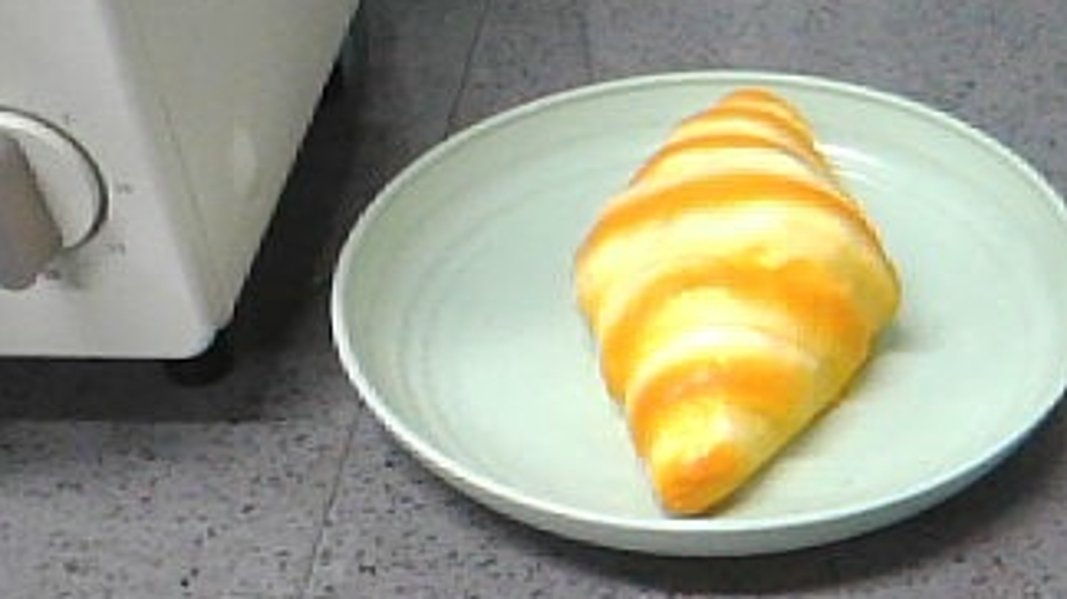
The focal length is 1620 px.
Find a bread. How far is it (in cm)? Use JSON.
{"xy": [739, 284], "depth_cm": 38.9}
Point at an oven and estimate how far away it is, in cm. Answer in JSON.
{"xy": [14, 21], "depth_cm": 33.3}
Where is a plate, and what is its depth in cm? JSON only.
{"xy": [459, 330], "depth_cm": 43.9}
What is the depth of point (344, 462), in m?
0.411
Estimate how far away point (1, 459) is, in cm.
41.4
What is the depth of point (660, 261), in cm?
39.5
